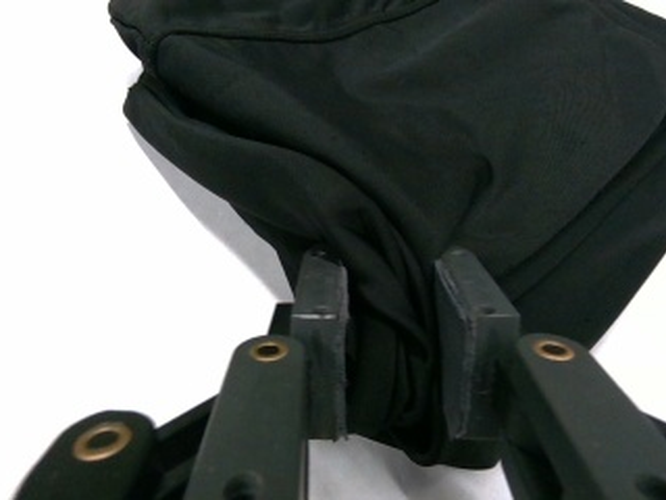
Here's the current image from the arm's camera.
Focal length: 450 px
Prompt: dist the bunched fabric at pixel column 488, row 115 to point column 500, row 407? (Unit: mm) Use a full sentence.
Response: A string stretched from the bunched fabric at pixel column 488, row 115 to point column 500, row 407 would measure 99 mm.

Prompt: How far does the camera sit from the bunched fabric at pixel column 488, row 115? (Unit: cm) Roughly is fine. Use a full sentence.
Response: Looking through the camera, the bunched fabric at pixel column 488, row 115 is about 14 cm away.

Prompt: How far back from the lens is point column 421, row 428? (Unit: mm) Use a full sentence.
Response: From the lens, point column 421, row 428 is about 87 mm away.

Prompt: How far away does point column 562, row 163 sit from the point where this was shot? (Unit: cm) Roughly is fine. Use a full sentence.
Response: Point column 562, row 163 appears at a camera distance of 12 cm.

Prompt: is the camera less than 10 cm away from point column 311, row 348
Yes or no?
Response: yes

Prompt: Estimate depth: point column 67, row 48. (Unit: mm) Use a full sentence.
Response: Looking through the camera, point column 67, row 48 is about 180 mm away.

